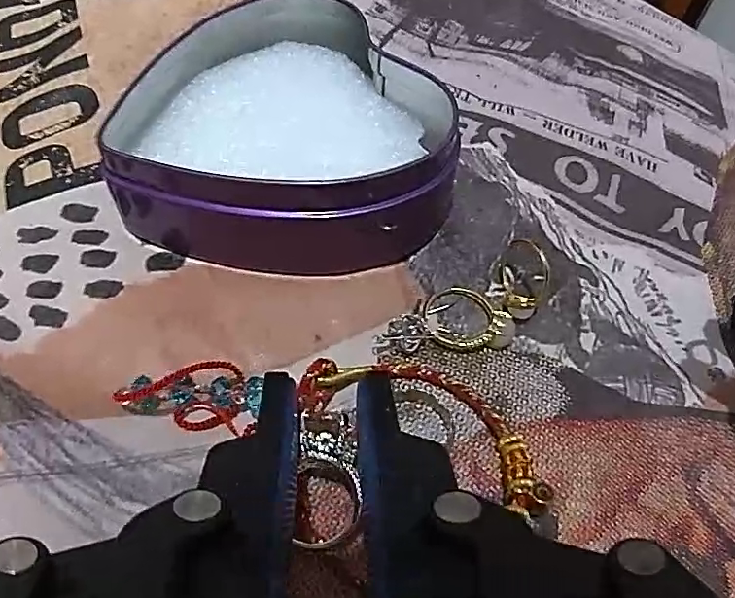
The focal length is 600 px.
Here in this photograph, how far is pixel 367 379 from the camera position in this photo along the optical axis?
11.9cm

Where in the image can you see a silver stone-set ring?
(323, 456)

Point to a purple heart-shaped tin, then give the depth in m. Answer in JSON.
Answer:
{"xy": [289, 222], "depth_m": 0.149}

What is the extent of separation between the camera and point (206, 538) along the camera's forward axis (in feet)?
0.248

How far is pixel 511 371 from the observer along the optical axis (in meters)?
0.157

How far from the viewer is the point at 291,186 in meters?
0.141

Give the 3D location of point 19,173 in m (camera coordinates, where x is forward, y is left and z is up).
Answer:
(0.178, 0.120, 0.041)

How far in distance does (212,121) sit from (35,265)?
2.75 inches

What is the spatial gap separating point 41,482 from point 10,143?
0.456ft

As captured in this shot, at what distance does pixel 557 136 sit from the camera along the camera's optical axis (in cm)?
20.2

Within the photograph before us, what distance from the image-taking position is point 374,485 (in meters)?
0.090

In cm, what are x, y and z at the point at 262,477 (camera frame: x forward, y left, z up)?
(8.9, 1.6, -2.8)

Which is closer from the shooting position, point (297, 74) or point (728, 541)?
point (728, 541)

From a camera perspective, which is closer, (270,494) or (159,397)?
(270,494)

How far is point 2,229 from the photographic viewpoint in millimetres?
164

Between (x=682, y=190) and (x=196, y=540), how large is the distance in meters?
0.192

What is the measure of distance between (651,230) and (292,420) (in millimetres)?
139

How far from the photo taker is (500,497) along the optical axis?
134mm

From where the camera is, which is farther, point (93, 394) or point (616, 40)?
point (616, 40)
